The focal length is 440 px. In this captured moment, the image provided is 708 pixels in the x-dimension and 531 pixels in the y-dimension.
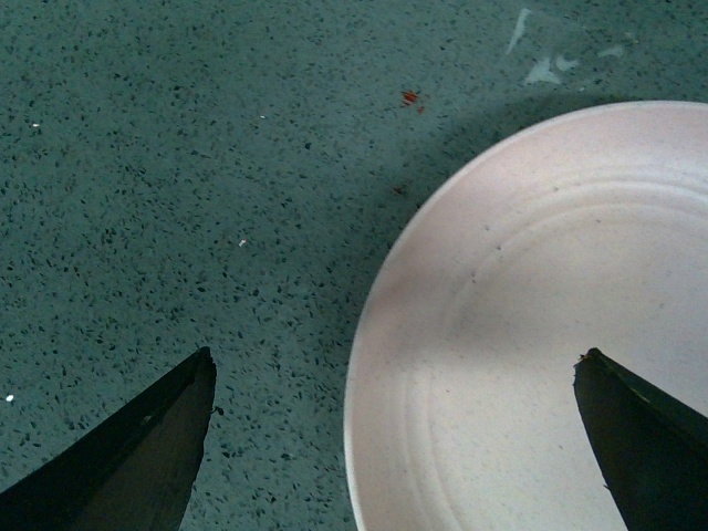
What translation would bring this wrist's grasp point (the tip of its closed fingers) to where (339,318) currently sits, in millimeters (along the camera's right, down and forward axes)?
(-15, -3, 73)

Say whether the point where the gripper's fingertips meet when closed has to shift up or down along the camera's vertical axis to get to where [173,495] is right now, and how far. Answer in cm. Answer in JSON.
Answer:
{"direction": "down", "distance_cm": 2.0}

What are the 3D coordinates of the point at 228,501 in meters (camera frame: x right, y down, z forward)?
(-0.046, 0.085, 0.162)

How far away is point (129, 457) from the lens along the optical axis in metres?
0.07

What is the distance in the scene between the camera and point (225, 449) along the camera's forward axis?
16.5 centimetres

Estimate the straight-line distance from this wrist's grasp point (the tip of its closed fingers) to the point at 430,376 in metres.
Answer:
0.07

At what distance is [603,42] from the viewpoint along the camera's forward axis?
0.19 m

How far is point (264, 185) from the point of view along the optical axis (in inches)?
7.30

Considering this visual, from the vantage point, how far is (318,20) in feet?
0.66

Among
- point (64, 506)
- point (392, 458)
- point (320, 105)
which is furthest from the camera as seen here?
point (320, 105)

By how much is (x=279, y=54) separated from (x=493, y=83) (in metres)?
0.10

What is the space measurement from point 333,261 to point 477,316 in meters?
0.06

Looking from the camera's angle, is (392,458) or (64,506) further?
(392,458)

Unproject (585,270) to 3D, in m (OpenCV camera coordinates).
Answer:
(0.091, -0.001, 0.172)

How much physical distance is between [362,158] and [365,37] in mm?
59

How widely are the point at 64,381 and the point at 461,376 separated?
6.10 inches

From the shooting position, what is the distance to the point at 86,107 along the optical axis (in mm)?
196

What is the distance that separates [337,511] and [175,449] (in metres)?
0.10

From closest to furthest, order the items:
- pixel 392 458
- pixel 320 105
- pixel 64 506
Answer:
pixel 64 506 → pixel 392 458 → pixel 320 105

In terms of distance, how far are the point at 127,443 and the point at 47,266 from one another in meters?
0.15

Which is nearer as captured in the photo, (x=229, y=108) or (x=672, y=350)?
(x=672, y=350)

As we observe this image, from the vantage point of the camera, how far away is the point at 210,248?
181mm

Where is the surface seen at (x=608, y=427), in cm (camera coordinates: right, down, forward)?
(5.2, 3.2, 8.9)

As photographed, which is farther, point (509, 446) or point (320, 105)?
point (320, 105)

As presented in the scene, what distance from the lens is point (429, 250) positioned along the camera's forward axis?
162 mm

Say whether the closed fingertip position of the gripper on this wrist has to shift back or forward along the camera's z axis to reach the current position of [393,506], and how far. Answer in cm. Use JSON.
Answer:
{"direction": "forward", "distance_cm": 4.5}

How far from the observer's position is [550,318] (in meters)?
0.17
